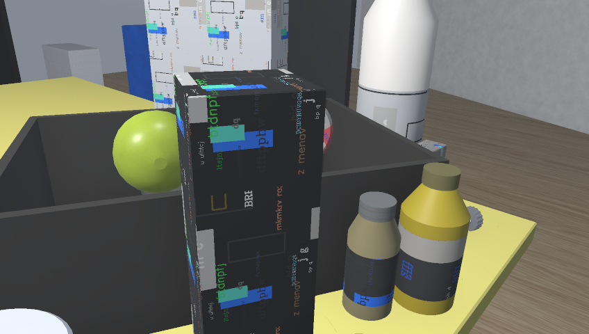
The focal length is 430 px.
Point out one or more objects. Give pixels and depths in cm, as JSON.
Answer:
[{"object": "bottle", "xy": [431, 242], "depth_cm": 35.1}]

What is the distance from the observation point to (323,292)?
400 mm

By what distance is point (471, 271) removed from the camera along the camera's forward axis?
44.1 centimetres

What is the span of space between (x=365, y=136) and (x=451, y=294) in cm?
21.3

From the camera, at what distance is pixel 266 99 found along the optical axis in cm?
22.4

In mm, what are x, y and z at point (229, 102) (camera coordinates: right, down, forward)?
(-33, -33, 218)

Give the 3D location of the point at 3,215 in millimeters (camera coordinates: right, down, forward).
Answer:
(-190, 32, 281)

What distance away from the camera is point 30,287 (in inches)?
11.83

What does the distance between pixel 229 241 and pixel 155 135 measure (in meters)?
0.17

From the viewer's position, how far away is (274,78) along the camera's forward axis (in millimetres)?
260

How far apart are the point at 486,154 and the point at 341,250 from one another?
2.54 meters

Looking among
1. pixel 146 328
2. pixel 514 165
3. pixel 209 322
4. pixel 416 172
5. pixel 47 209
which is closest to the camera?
pixel 209 322

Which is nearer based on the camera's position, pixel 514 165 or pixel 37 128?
pixel 37 128

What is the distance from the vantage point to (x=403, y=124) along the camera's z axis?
521mm

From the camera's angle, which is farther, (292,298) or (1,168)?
(1,168)

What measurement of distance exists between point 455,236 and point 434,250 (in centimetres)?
2.1

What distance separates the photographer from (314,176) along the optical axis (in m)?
0.25

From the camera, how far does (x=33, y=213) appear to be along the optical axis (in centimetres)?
28.3
